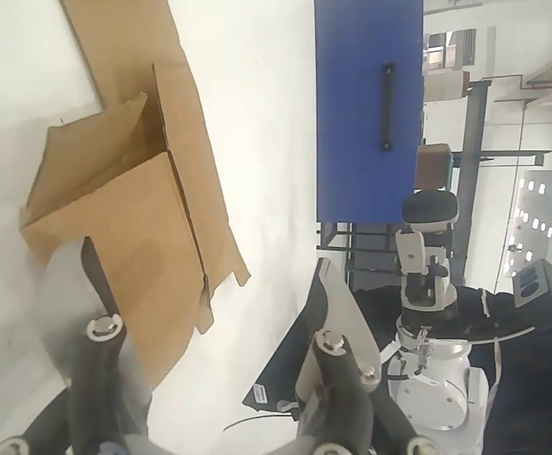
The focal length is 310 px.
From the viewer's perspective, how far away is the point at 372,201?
0.618 m

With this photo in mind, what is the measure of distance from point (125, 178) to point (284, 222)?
0.292 m

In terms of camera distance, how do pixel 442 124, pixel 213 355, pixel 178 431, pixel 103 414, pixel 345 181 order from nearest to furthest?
pixel 103 414, pixel 178 431, pixel 213 355, pixel 345 181, pixel 442 124

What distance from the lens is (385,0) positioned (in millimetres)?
549

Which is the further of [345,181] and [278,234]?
[345,181]

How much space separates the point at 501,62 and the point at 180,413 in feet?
24.163

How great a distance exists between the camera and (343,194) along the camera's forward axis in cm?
62.0

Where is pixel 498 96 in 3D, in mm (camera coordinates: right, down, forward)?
(3859, -2262, 6085)

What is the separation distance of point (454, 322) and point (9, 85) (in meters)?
0.413

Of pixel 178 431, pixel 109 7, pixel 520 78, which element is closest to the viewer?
pixel 109 7

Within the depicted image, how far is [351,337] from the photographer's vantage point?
0.096m

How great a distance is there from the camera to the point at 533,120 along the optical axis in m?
5.939

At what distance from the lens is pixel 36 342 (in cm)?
11.2

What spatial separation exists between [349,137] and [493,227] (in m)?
5.882

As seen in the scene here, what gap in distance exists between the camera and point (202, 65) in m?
0.233

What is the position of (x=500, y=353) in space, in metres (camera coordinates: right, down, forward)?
(0.439, 0.246, 0.633)

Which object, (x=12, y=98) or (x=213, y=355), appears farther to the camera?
(x=213, y=355)

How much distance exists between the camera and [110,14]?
0.149 m

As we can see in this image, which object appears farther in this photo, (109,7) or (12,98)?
(109,7)

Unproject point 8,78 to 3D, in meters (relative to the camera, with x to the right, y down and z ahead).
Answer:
(-0.103, -0.059, 0.107)

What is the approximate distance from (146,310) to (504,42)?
7373 mm

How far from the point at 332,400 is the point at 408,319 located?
329 mm

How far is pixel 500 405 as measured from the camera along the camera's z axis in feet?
1.948
